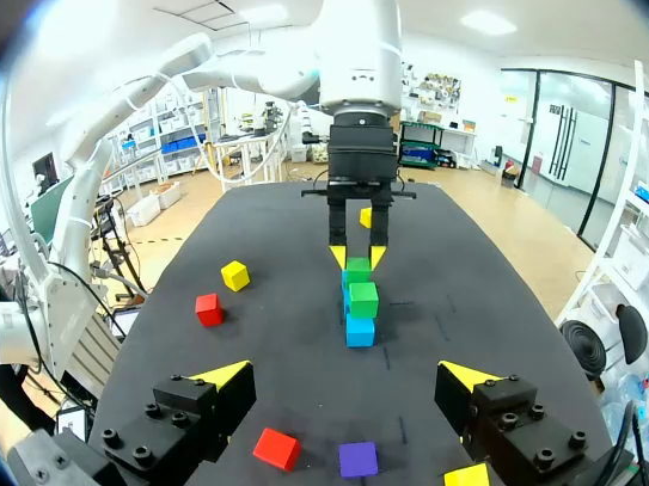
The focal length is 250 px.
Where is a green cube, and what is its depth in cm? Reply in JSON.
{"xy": [363, 294], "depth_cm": 27.9}
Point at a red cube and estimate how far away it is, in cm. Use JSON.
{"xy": [209, 314], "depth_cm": 28.9}
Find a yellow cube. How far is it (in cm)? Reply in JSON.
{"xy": [233, 272], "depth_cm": 34.6}
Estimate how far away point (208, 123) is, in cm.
304.8
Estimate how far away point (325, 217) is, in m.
0.547
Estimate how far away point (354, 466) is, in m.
0.160
